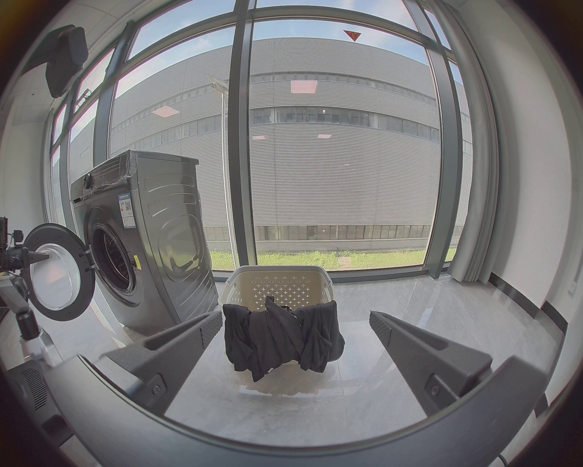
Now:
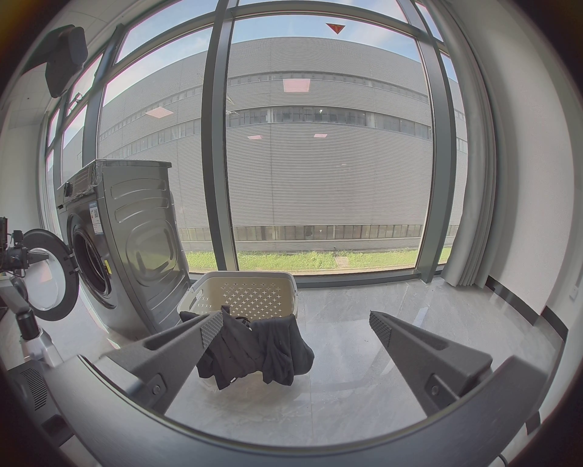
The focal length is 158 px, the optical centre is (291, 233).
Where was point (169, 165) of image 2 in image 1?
[197, 162]
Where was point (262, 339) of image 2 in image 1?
[307, 325]
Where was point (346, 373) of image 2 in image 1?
[371, 359]
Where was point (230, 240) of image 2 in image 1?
[251, 238]
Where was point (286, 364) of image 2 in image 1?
[326, 348]
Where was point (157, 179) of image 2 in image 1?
[186, 175]
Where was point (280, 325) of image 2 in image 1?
[325, 310]
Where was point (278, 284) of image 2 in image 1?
[308, 277]
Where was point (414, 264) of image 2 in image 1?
[422, 262]
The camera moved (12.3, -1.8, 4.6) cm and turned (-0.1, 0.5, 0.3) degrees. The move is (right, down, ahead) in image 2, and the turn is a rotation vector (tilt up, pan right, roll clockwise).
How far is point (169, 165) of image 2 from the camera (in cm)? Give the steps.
Match in image 1: (197, 162)
Lens distortion: too large to triangulate
Estimated depth ≈ 63.1 cm
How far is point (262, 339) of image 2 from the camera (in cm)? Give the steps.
Match in image 1: (307, 325)
Lens distortion: too large to triangulate
Estimated depth ≈ 38.2 cm
